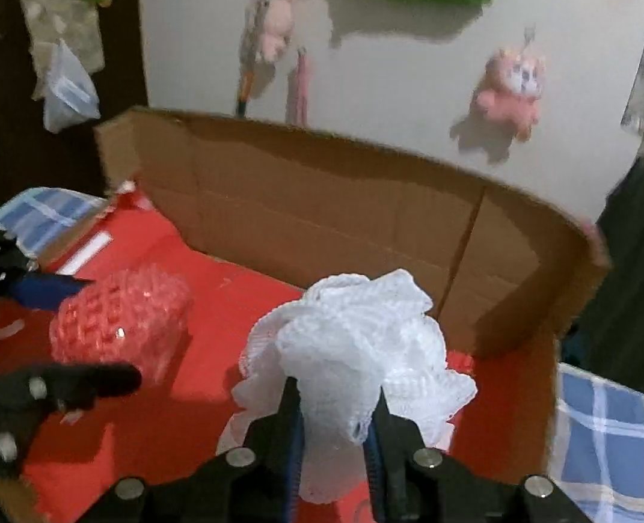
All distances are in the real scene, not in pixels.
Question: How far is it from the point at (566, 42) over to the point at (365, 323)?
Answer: Looks like 1.06 metres.

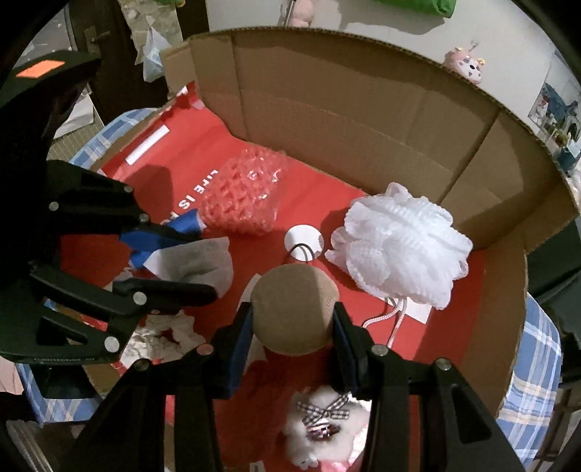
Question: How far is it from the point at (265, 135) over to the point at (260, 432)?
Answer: Looks like 0.26 metres.

